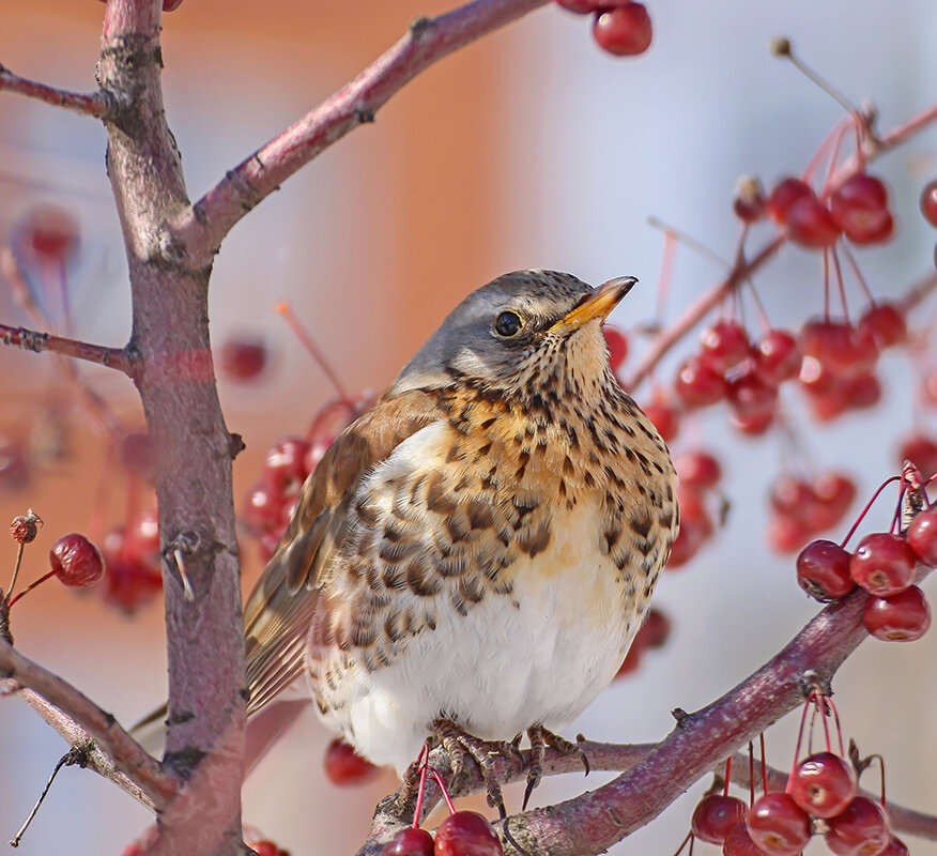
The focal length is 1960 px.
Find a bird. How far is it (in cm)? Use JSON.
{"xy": [471, 535], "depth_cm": 55.2}
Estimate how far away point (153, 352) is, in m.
0.439
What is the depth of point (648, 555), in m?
0.582
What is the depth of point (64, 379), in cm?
56.7
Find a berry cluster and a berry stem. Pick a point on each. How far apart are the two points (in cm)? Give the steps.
Berry cluster: pixel (694, 504), depth ≈ 63.9 cm
Berry stem: pixel (310, 346), depth ≈ 58.3 cm
Difference in the image plane ≈ 13.0 cm
Depth difference = 63.9 - 58.3 = 5.6 cm
Straight-line distance = sqrt(difference in the image plane^2 + depth difference^2) = sqrt(13.0^2 + 5.6^2) = 14.2 cm
